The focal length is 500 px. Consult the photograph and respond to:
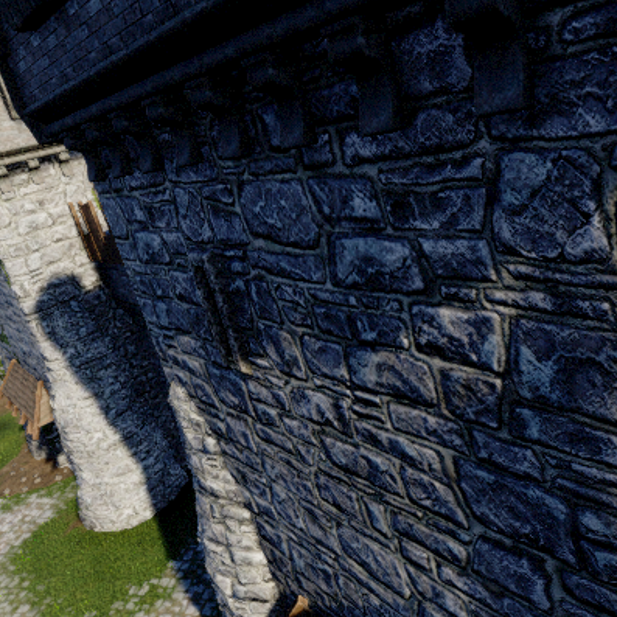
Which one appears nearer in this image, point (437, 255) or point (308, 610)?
point (437, 255)

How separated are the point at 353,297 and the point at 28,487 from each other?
25328 mm

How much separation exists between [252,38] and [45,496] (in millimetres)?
25194

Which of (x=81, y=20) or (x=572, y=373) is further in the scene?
(x=81, y=20)

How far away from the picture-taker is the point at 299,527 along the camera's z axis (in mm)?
8527

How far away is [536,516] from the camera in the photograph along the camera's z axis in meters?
4.59

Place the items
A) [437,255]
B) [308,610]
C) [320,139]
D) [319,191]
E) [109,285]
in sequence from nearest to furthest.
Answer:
[437,255] < [320,139] < [319,191] < [308,610] < [109,285]

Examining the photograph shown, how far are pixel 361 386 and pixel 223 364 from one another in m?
3.02

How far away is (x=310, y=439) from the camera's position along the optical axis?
6980 millimetres

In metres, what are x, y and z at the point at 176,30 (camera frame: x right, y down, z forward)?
(-1.20, -2.53, 4.31)

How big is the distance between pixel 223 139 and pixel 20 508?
24074mm

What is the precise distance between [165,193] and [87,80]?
1689 millimetres

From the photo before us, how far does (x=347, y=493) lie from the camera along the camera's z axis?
6.89m

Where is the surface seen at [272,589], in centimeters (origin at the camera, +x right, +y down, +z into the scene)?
(-66, 545, 1060)

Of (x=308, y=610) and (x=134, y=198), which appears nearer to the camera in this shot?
(x=134, y=198)

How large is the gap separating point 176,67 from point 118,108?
1.57m

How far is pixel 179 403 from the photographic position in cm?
979

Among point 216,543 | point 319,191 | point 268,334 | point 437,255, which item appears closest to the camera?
point 437,255

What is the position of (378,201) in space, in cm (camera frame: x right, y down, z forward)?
(61, -94, 422)

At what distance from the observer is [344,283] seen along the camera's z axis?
504 cm

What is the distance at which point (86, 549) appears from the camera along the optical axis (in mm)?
20194

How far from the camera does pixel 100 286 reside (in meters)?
19.2

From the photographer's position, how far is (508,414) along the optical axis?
4272mm
